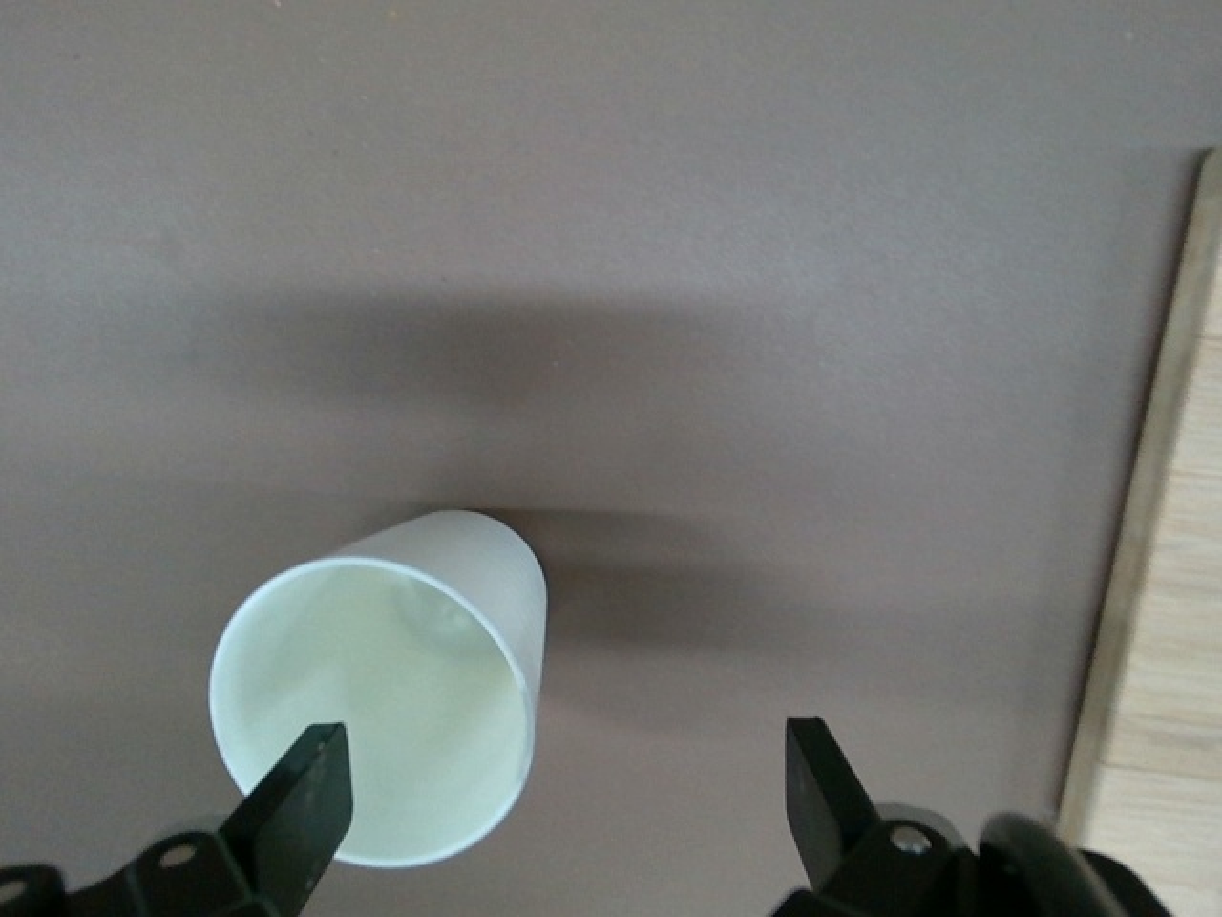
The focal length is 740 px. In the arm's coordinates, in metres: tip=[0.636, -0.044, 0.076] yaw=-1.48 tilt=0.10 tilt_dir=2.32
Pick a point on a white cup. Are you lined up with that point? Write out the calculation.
White cup: pixel (401, 639)
Spot straight below the gripper: (599, 603)
Offset right in the image ≈ -0.064 m
Offset up in the image ≈ -0.010 m
Image right, in the arm's axes = (cos(yaw), sin(yaw)) = (cos(-1.48), sin(-1.48)) = (0.091, -0.996)
Image up, in the arm's axes = (-sin(yaw), cos(yaw)) = (0.996, 0.091)
Move = offset right × image right + offset up × image up = -0.064 × (0.091, -0.996) + (-0.010) × (0.996, 0.091) = (-0.016, 0.063) m
Goal = tip + move = (0.636, -0.044) + (-0.016, 0.063) = (0.620, 0.019) m
Length of the move = √((-0.016)² + 0.063²) = 0.065 m
Lined up (within 0.02 m)? 0.065 ≥ 0.02, so no
